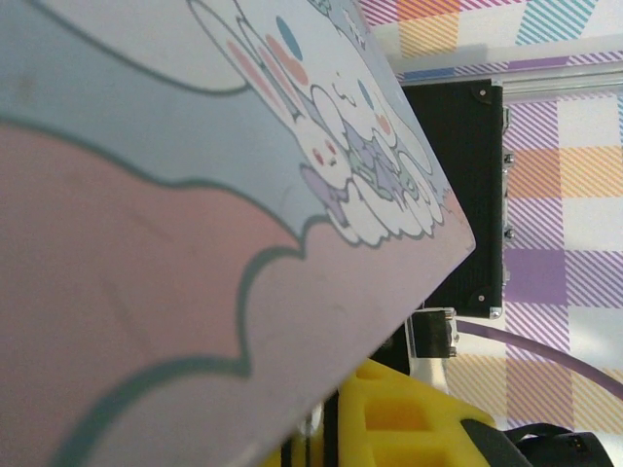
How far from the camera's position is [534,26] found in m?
0.56

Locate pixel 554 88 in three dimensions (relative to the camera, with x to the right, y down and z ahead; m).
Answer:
(0.427, -0.252, 0.649)

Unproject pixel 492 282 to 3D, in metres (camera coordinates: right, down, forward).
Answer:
(0.217, 0.056, 0.443)

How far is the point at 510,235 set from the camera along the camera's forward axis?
0.46 metres

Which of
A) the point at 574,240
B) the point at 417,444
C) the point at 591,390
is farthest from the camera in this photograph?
the point at 574,240

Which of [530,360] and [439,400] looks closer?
[439,400]

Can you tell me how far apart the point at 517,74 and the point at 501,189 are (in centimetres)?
33.3

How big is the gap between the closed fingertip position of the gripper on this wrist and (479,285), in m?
0.41

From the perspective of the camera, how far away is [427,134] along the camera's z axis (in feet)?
1.61

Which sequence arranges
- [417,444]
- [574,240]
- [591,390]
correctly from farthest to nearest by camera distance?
1. [574,240]
2. [591,390]
3. [417,444]

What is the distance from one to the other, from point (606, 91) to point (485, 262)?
0.44m

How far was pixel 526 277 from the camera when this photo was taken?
0.61m

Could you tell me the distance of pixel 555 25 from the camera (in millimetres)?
554

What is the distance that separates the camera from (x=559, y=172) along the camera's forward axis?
0.64 metres

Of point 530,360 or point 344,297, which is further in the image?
point 530,360

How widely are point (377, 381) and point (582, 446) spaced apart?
0.22 meters

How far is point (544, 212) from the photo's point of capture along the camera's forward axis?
0.63 metres

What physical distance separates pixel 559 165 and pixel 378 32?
0.38 m

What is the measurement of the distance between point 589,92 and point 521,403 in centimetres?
52.3

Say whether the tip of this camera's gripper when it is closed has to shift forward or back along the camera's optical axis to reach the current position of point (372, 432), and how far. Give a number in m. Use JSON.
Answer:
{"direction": "back", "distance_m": 0.033}

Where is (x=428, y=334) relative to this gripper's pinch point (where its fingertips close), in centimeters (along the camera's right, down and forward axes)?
(6.1, 1.5, 9.8)

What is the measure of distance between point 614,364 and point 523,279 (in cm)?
16.4

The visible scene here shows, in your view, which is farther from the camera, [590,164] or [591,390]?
[590,164]

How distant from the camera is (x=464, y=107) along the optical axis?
0.48 meters

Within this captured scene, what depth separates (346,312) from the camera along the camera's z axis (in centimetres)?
6.9

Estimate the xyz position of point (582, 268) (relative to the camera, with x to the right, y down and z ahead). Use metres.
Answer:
(0.433, 0.052, 0.591)

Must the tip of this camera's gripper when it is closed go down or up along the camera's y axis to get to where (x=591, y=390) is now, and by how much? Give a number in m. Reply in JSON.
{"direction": "down", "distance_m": 0.191}
